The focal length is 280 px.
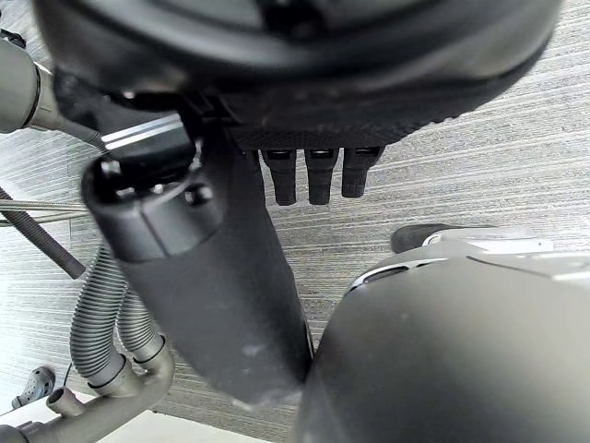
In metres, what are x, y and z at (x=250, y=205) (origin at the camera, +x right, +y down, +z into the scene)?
(-0.011, -0.005, 0.064)

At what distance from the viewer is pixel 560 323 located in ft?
0.266

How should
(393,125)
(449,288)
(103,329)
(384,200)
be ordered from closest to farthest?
1. (393,125)
2. (449,288)
3. (103,329)
4. (384,200)

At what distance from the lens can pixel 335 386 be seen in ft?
0.272

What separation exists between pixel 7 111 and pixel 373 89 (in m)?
0.358

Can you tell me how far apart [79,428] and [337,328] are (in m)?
0.406

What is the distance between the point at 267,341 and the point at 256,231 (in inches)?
1.19

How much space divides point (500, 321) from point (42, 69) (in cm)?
42.5

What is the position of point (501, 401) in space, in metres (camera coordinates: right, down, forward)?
(0.047, 0.040, 0.063)

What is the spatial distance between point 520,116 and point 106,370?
77.6 centimetres

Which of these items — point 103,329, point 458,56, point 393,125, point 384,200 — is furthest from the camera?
point 384,200

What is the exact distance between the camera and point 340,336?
0.308 feet

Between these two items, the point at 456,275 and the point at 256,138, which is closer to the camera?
the point at 256,138

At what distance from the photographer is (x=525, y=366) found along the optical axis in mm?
69

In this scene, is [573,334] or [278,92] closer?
[278,92]

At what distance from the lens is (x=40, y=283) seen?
3.236 ft

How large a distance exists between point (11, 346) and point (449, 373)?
1591mm

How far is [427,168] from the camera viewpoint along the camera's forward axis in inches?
22.19

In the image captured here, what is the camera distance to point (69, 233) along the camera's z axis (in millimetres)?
919

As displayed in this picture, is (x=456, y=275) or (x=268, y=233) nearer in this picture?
(x=268, y=233)

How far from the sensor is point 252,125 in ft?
0.200

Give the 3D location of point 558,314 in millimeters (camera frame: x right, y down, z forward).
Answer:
(80, 27, 84)

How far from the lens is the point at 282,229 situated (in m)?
0.665
